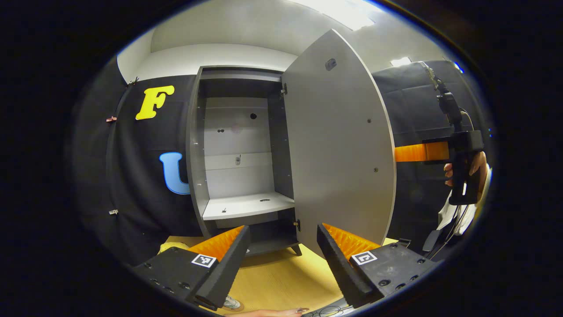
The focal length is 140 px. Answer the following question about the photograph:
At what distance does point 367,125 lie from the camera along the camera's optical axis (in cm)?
21.5

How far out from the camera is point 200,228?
366mm

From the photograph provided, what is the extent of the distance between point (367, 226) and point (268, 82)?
2.194 ft

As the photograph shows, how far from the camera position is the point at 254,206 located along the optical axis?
517 mm

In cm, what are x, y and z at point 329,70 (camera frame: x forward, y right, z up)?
(26.8, 12.2, 25.7)

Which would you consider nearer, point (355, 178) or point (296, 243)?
point (355, 178)

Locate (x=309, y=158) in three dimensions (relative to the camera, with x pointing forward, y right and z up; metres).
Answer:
(0.405, 0.086, 0.008)

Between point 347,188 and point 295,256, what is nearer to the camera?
point 347,188

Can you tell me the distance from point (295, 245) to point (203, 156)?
613mm

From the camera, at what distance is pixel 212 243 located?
96mm

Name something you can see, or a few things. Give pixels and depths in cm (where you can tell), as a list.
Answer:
- grey cabinet [199,145]
- pale shelf [246,205]: 53.0 cm

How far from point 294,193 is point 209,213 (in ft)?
1.059

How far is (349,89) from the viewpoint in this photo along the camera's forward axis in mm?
233

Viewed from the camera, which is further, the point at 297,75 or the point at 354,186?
the point at 297,75

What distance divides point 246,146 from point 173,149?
49.0cm

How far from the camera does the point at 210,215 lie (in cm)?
39.3

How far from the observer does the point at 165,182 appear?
656 millimetres

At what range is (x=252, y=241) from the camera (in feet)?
1.687
